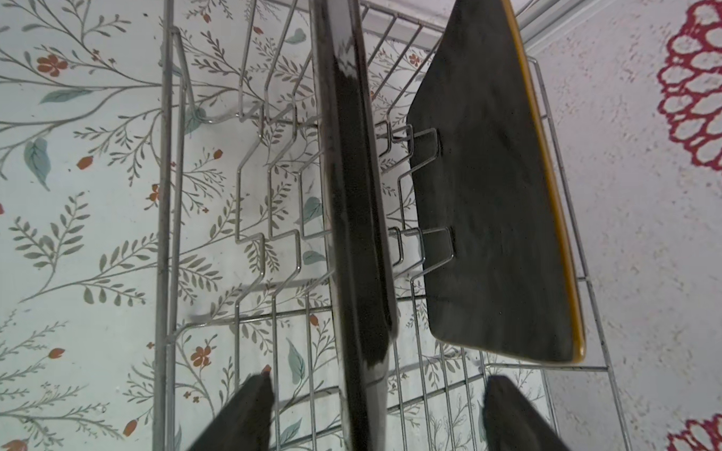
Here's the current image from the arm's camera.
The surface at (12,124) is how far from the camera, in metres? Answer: Approximately 0.24 metres.
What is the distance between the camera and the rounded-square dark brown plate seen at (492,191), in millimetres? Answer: Approximately 205 millimetres.
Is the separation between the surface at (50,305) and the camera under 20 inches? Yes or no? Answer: Yes.
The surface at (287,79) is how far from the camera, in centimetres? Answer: Approximately 34 centimetres.
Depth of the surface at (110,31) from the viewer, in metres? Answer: Approximately 0.27 metres.
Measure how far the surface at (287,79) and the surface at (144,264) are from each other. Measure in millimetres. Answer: Approximately 191 millimetres.
